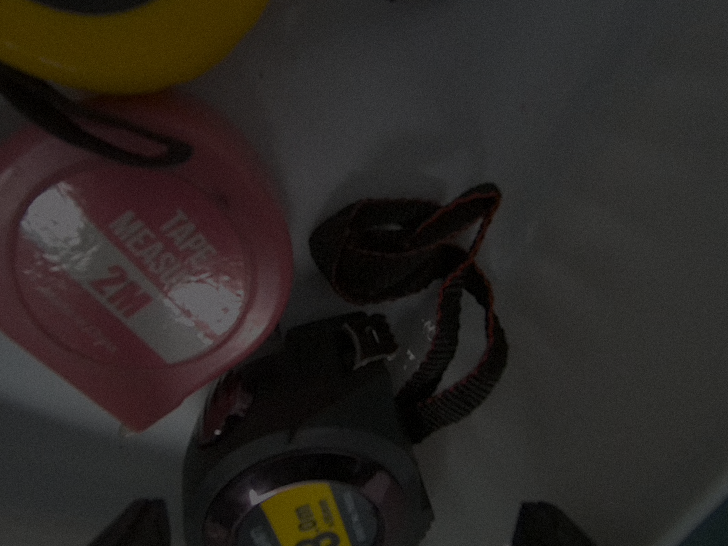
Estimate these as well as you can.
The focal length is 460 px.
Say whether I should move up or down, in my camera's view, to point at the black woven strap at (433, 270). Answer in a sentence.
Go up to aim at the black woven strap at (433, 270).

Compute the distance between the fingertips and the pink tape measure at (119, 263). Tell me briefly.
It measures 0.067 meters.

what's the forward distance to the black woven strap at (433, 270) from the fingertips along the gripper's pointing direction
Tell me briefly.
Roughly 0.036 meters.

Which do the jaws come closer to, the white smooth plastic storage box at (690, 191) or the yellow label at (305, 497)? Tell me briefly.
The yellow label.

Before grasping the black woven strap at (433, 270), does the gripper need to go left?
no

